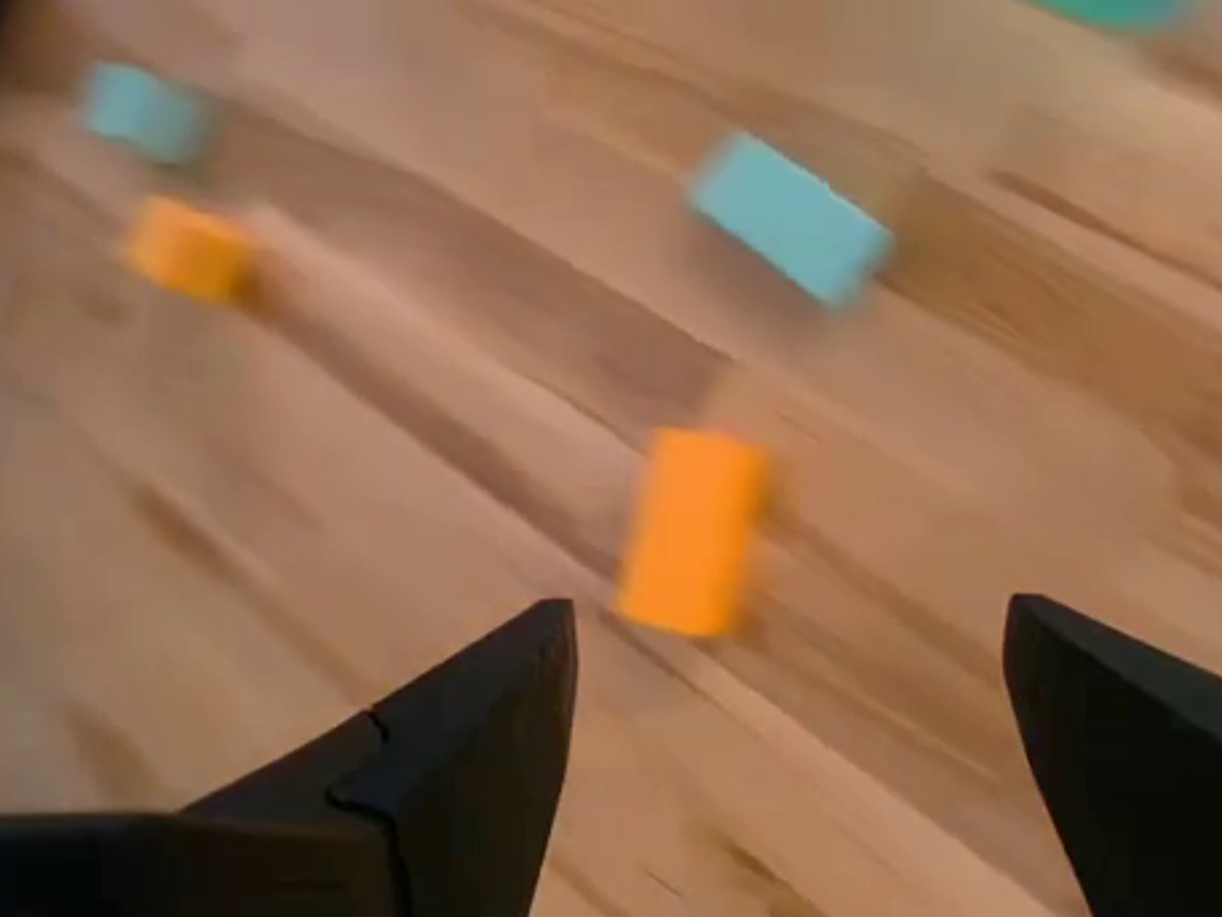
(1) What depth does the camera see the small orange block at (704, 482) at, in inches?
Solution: 10.5 inches
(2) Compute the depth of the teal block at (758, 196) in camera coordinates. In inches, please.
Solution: 11.1 inches
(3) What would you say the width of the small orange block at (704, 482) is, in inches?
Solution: 1.5 inches
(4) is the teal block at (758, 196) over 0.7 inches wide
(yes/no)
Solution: yes
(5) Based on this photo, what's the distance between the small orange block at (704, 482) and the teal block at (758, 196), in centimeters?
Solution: 9.6 centimeters
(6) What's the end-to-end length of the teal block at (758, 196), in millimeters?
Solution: 65 millimeters
